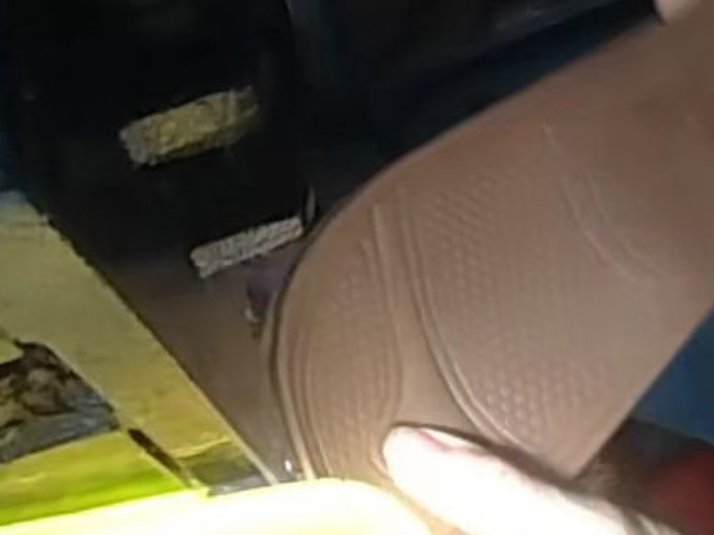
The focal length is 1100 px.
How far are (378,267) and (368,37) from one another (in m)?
0.873

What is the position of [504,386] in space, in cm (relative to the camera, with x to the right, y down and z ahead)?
(4.1, 3.3, 30.7)

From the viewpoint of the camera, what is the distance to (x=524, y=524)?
271mm

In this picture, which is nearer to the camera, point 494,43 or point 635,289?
point 635,289

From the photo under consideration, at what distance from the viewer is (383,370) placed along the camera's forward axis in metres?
0.300

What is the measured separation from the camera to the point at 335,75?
1.089m

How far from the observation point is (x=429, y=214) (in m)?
0.319

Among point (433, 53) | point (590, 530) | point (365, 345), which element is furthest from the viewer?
point (433, 53)

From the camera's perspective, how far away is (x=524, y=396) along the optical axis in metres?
0.306

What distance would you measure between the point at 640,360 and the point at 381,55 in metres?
0.918

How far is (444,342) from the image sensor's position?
0.309 metres

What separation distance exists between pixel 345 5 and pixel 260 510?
38.23 inches

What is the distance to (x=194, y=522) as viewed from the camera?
0.148 metres

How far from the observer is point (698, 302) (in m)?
0.312

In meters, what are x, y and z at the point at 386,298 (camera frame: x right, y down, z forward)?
(0.008, 0.009, 0.309)

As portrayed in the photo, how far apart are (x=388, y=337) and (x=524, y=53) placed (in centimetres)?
103.4

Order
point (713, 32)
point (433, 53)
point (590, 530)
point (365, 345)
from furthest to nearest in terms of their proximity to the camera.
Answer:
point (433, 53), point (713, 32), point (365, 345), point (590, 530)

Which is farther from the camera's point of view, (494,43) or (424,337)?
(494,43)

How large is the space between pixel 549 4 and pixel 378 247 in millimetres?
993

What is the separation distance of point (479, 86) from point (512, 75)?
0.162 ft

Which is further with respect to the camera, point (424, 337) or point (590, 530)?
point (424, 337)

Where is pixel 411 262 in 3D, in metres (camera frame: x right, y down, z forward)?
(0.016, -0.001, 0.315)

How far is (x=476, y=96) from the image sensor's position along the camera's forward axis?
1.282 m
